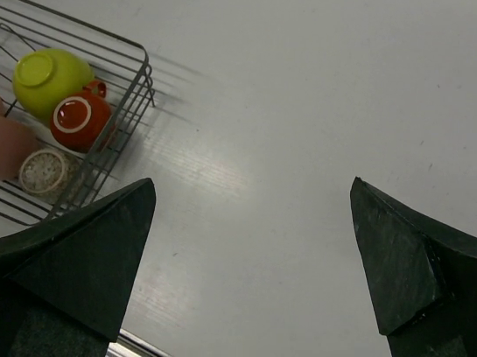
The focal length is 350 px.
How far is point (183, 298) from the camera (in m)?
0.45
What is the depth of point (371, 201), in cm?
12.0
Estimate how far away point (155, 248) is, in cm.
46.8
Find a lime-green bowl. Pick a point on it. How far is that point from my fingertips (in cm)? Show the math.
Where the fingertips would meet: pixel (251, 188), depth ≈ 14.9 cm
Lime-green bowl: pixel (51, 78), depth ≈ 45.9 cm
Ahead = object depth − fingertip depth = 45.9 − 14.9 = 31.0 cm
Right of the fingertips ≈ -28.0 cm
Down from the fingertips ≈ -10.8 cm
Distance = √(ahead² + right² + down²) = √(31.0² + (-28.0)² + (-10.8)²) = 43.1 cm
